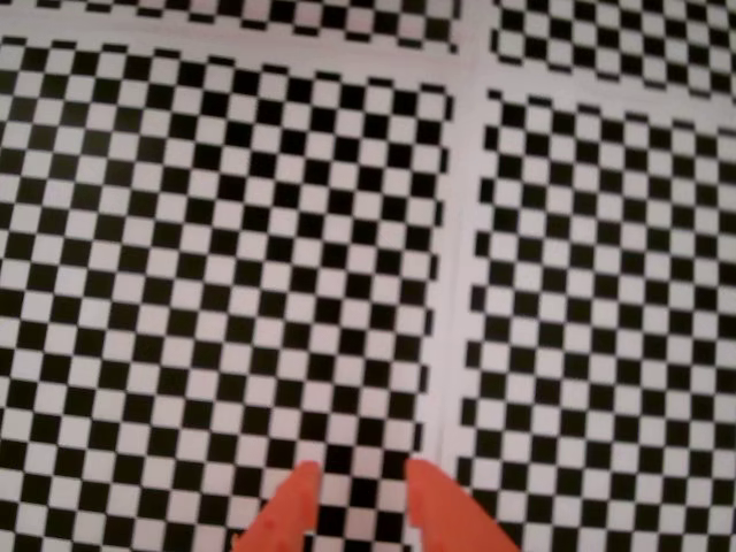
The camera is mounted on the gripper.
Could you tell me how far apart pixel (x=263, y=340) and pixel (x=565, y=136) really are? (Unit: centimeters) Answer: 9.7
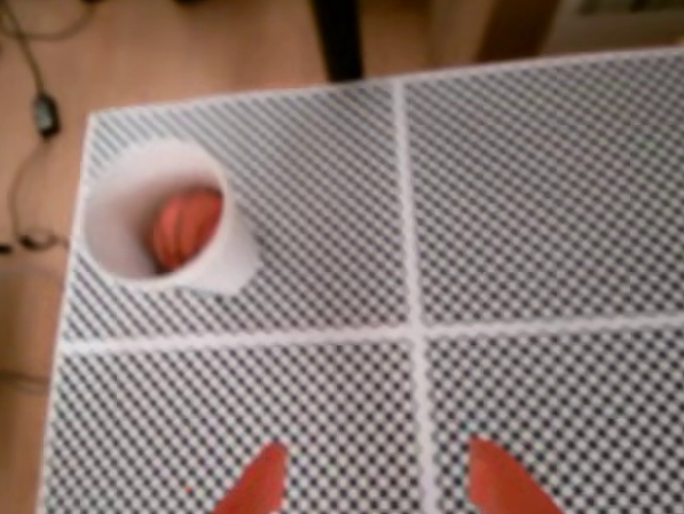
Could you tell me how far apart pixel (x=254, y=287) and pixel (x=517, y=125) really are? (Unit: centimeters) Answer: 23.8
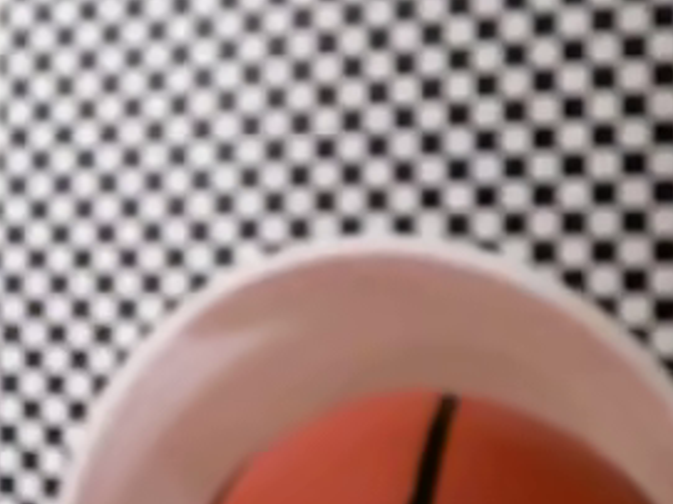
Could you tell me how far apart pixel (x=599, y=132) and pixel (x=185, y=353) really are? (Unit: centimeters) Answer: 12.1
